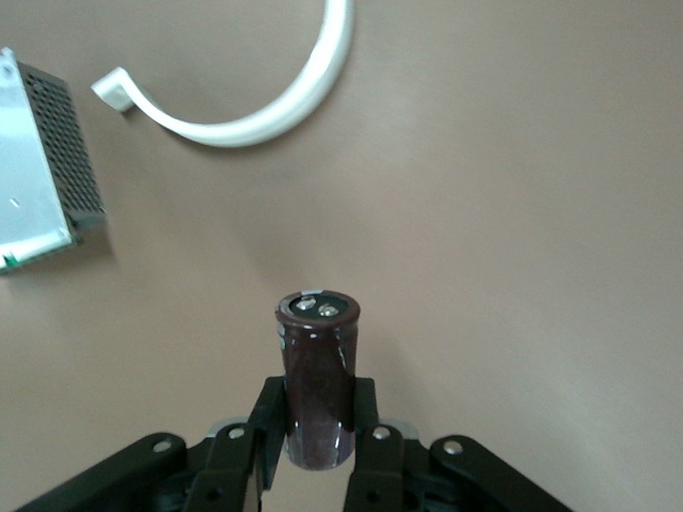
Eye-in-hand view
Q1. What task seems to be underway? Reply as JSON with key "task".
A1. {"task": "gripping and moving a cylindrical component"}

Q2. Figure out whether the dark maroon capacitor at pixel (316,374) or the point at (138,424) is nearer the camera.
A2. The dark maroon capacitor at pixel (316,374)

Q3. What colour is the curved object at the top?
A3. The curved object is white.

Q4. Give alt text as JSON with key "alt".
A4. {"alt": "A gripper holds a cylindrical component above a plain surface, with a curved object and a perforated metal box nearby."}

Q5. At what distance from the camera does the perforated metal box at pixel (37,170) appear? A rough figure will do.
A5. 26 centimetres

